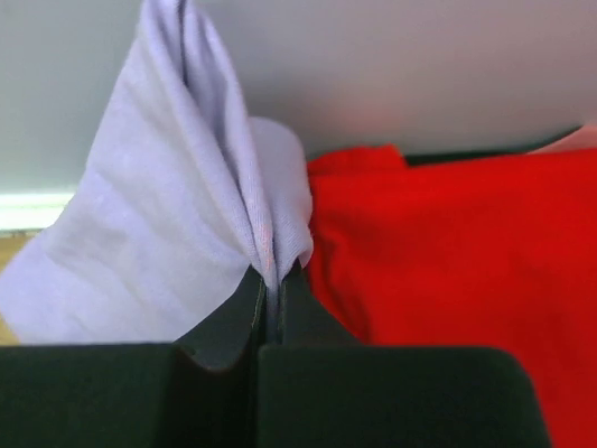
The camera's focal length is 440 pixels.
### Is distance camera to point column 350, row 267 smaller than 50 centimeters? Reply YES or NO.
YES

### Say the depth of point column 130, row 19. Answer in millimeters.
168 millimeters

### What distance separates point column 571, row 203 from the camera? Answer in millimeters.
229 millimeters

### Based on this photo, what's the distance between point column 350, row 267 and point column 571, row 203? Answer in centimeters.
12.2 centimeters

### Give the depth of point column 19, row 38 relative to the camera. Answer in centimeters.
17.3 centimeters

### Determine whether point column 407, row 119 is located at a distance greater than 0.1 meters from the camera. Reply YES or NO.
YES

